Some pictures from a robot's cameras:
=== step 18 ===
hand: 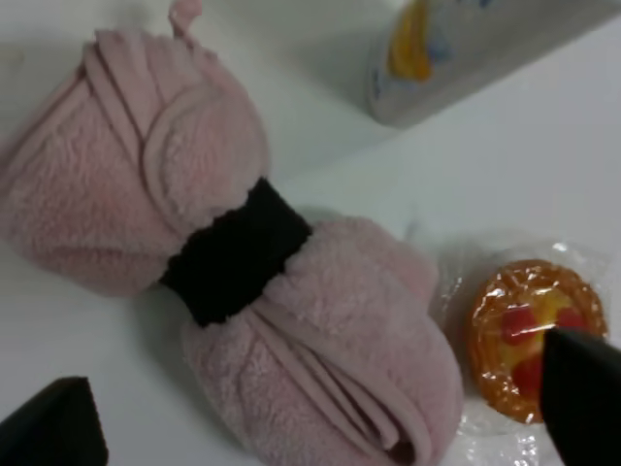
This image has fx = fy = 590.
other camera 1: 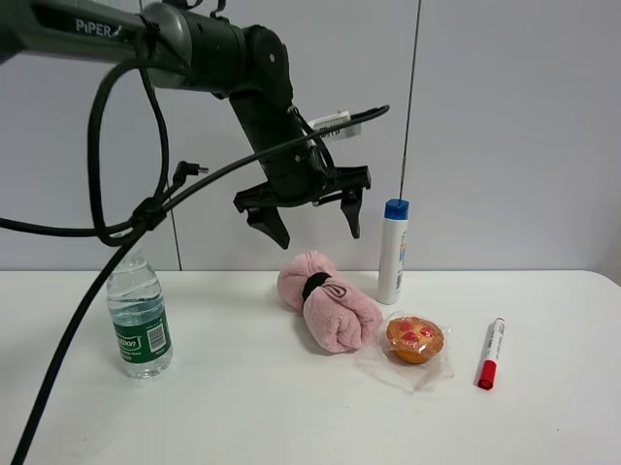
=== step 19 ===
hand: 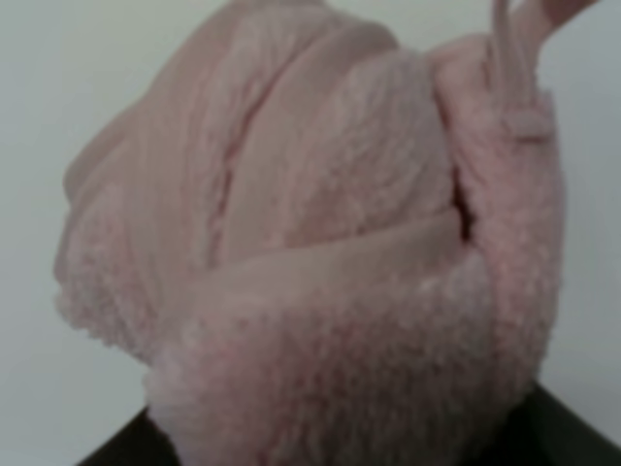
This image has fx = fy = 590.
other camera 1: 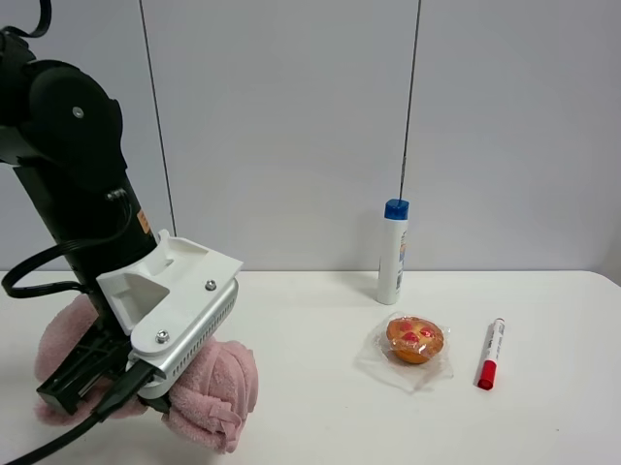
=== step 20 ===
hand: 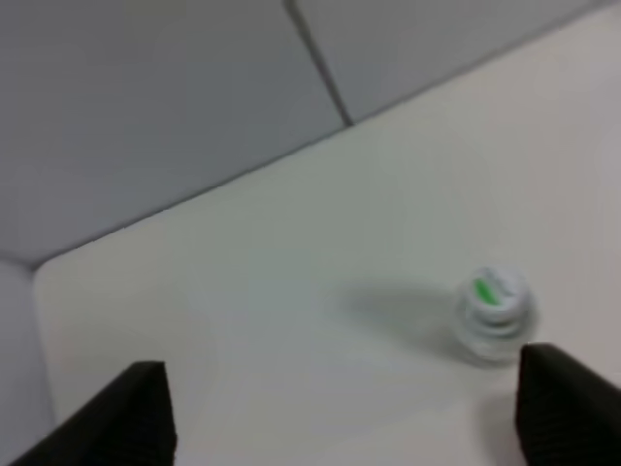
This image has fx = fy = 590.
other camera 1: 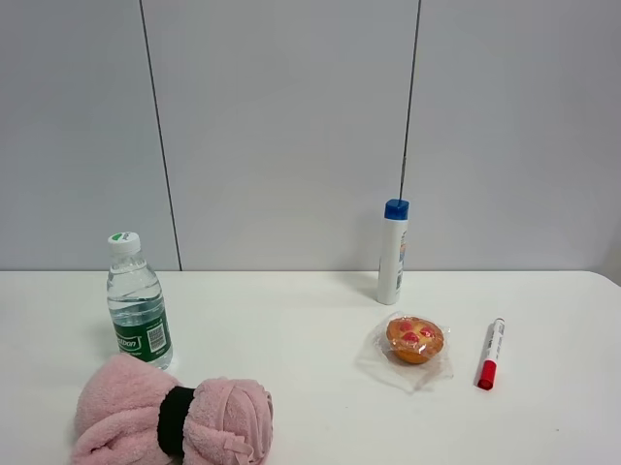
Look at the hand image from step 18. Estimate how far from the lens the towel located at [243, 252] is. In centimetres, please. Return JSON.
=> {"value_cm": 18.1}
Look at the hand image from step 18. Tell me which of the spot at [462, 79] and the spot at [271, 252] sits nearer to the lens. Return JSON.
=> {"value": "spot at [271, 252]"}
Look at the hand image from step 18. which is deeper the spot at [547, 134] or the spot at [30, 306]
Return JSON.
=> {"value": "spot at [547, 134]"}
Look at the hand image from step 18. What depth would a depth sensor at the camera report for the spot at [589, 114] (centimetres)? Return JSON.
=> {"value_cm": 30.3}
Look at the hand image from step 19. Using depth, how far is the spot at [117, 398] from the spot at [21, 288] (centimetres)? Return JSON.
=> {"value_cm": 5.5}
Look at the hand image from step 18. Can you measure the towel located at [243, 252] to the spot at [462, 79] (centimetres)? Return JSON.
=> {"value_cm": 10.0}
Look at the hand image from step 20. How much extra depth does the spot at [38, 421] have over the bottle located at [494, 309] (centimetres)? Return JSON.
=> {"value_cm": 24.8}
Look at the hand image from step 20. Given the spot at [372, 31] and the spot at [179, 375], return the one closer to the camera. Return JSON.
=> {"value": "spot at [372, 31]"}
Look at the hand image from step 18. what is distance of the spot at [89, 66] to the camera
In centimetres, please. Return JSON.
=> {"value_cm": 16.1}
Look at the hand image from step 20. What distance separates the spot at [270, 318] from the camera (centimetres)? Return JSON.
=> {"value_cm": 55.8}
